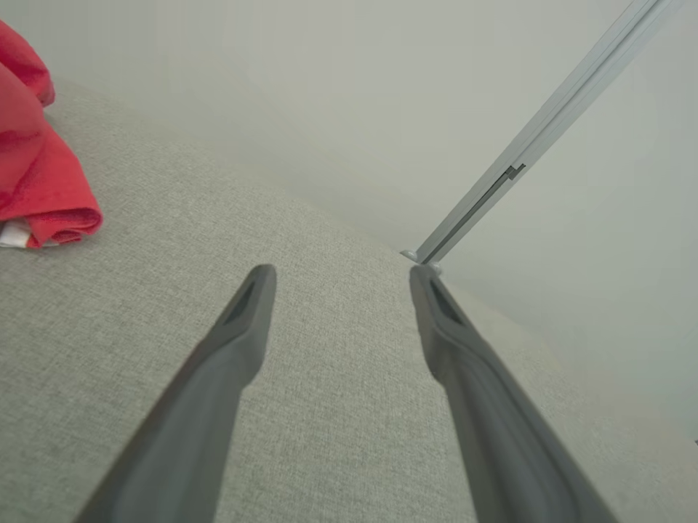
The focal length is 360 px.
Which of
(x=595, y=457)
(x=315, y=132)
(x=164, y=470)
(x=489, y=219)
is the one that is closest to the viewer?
(x=164, y=470)

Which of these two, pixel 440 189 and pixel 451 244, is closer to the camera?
pixel 440 189

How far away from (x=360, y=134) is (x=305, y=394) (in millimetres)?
534

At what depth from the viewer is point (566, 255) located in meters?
0.744

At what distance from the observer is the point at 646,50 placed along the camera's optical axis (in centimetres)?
53.2

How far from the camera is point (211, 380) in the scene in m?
0.070

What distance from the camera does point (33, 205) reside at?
0.614 feet

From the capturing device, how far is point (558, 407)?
355mm

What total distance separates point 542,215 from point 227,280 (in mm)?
666

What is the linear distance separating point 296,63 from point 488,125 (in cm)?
35.0

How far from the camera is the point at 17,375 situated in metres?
0.152

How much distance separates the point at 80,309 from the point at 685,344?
1.145 metres

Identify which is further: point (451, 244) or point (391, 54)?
point (451, 244)

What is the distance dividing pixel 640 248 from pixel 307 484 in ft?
2.712

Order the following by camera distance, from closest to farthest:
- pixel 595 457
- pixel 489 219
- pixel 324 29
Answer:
1. pixel 595 457
2. pixel 324 29
3. pixel 489 219

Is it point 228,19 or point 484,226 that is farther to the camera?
point 484,226

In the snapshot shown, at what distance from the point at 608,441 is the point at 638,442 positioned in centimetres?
7.5

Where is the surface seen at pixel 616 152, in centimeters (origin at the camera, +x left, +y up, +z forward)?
(-48.5, 19.7, 62.1)

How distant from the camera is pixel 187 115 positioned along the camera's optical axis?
0.667 meters

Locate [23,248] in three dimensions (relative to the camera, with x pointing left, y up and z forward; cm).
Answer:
(17.7, 0.7, 18.9)

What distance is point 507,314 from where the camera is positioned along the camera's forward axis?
85.1cm

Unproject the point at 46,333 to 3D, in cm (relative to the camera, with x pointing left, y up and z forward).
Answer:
(14.6, -3.5, 16.9)

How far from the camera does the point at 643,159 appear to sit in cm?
61.9
